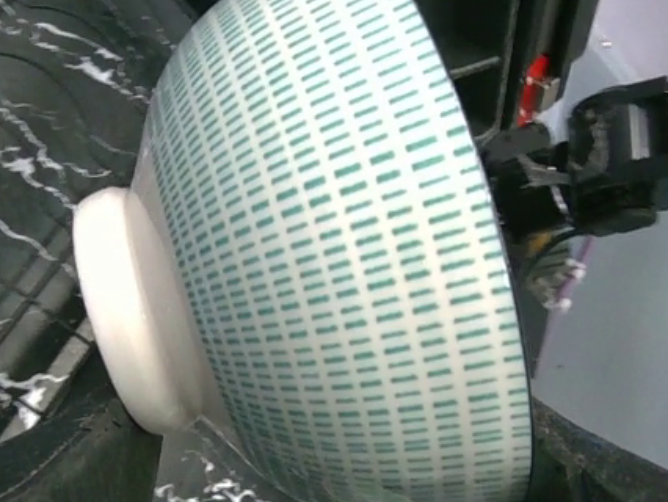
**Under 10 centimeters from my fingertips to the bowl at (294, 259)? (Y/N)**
Y

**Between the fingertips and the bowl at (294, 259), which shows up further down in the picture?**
the fingertips

